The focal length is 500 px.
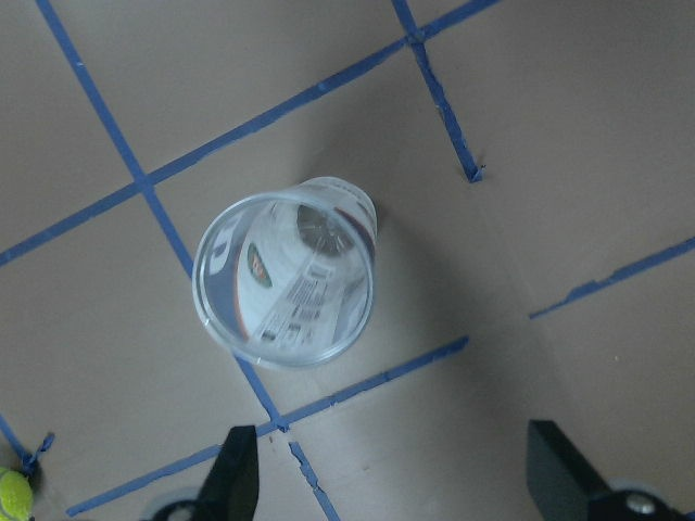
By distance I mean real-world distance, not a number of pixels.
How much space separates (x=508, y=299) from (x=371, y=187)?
146mm

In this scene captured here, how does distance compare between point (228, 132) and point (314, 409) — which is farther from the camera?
point (314, 409)

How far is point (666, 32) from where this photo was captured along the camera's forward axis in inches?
14.52

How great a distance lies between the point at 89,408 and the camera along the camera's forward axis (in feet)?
1.50

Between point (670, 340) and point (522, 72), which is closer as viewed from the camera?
point (522, 72)

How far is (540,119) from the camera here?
38.7 centimetres

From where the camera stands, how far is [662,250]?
1.317 ft

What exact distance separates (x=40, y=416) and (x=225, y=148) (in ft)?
1.00

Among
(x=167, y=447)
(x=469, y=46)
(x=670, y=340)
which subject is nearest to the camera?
(x=469, y=46)

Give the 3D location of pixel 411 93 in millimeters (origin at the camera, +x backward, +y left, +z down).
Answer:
(-388, -45, -128)

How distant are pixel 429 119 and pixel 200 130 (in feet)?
0.60

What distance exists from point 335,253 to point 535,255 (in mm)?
163

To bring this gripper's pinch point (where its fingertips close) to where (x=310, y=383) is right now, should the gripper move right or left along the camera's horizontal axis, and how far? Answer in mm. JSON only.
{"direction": "left", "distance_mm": 49}

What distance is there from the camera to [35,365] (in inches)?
17.83

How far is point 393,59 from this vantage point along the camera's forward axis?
383 millimetres

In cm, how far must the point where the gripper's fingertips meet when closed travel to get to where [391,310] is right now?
26.5

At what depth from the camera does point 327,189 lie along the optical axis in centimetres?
36.6

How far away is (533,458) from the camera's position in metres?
0.14

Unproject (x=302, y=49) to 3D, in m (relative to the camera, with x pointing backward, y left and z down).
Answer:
(-0.385, 0.038, -0.161)

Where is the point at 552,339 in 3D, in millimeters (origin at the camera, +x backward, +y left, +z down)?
(-422, -168, 67)

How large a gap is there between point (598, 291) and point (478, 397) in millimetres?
134

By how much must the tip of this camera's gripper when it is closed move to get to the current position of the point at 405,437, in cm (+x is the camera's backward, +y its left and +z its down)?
(-28.7, -3.6, 10.1)

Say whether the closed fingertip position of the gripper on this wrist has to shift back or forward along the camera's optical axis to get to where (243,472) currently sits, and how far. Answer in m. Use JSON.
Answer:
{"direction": "back", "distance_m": 0.032}

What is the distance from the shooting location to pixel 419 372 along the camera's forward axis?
0.43 metres

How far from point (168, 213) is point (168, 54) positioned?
125mm

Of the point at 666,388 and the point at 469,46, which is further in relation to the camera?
the point at 666,388

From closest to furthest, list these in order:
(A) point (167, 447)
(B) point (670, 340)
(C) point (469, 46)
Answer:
(C) point (469, 46)
(B) point (670, 340)
(A) point (167, 447)
